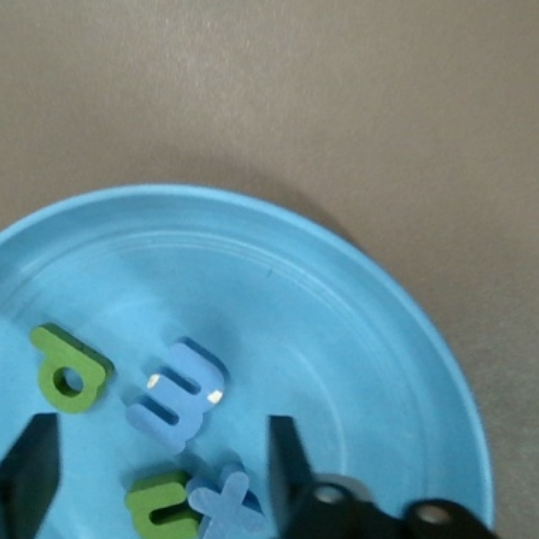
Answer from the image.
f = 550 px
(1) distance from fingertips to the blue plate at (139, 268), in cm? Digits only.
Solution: 6.3
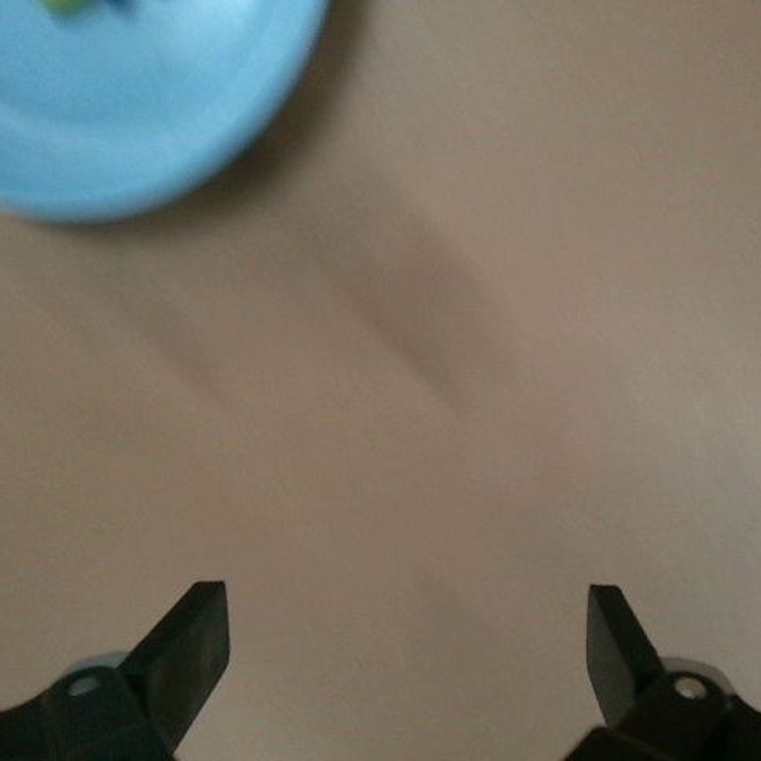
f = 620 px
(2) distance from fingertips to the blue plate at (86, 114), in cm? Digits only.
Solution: 20.4
